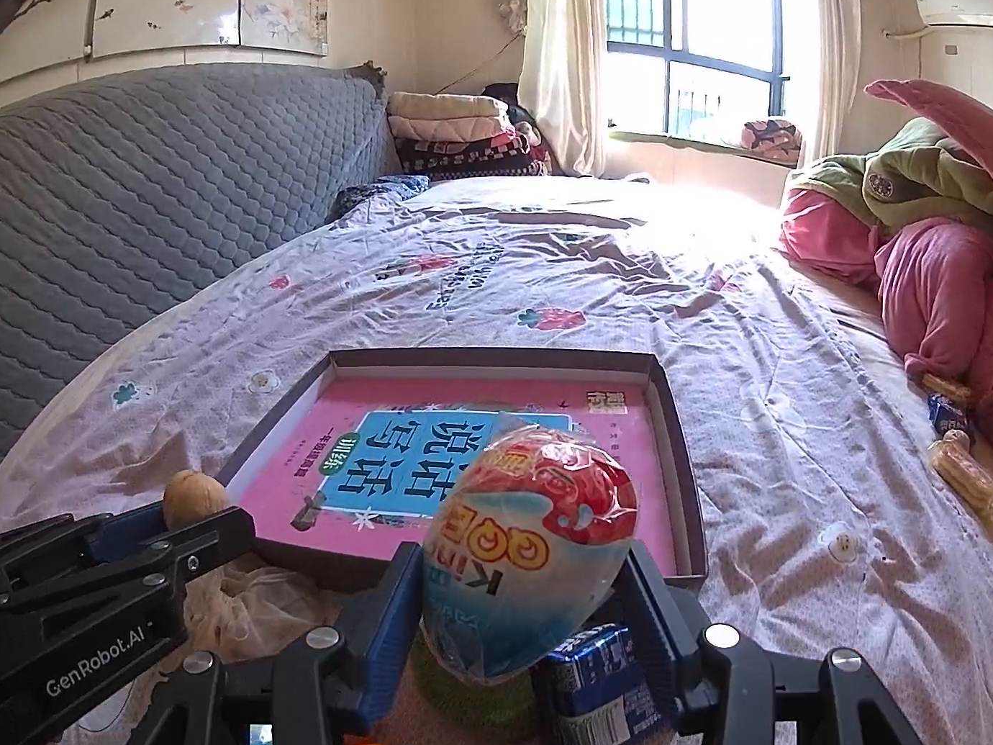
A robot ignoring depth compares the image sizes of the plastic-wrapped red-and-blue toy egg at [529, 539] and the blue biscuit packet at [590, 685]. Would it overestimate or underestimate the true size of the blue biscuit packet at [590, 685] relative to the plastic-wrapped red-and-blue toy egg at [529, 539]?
underestimate
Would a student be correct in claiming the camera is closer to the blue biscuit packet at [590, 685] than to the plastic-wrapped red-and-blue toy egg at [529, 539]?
no
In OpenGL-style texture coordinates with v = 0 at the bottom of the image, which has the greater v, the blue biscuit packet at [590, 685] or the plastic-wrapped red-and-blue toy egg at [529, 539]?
the plastic-wrapped red-and-blue toy egg
